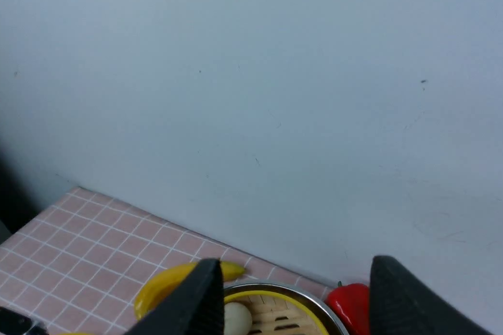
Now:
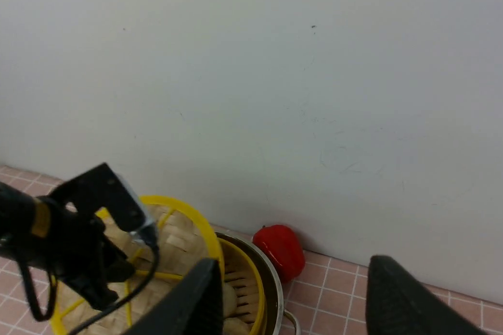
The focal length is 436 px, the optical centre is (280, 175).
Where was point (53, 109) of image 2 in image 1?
[122, 141]
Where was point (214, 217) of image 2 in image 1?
[283, 260]
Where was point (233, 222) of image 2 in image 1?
[304, 269]
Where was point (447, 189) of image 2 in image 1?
out of view
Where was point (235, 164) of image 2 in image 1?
[311, 214]
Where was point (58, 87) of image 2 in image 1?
[127, 121]
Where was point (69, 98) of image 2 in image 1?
[138, 132]
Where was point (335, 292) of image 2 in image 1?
out of view
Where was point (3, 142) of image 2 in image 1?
[75, 164]
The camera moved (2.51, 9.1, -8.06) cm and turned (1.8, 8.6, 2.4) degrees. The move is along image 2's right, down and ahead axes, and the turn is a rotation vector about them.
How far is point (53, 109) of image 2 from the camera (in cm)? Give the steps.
In image 1: (122, 141)
Lens distortion: small
Corrected for the turn = (122, 141) rotated by (-1.8, -8.6, -2.4) degrees = (42, 161)
Shift in y = 161 - 109 = 52 px
Pixels from centre = 161 - 175 = -14 px
Depth = (focal length × move down - pixels from centre × move ahead) / shift = (436 × 9.1 - (-14) × (-8.06)) / 52 = (3967.6 - 112.84) / 52 = 3854.76 / 52 = 74.1 cm
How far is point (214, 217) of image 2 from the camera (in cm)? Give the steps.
In image 1: (283, 260)
Lens distortion: small
Corrected for the turn = (283, 260) rotated by (-1.8, -8.6, -2.4) degrees = (221, 276)
Shift in y = 276 - 217 = 59 px
Pixels from centre = 276 - 175 = 101 px
Depth = (focal length × move down - pixels from centre × move ahead) / shift = (436 × 9.1 - 101 × (-8.06)) / 59 = (3967.6 - (-814.06)) / 59 = 4781.66 / 59 = 81.0 cm
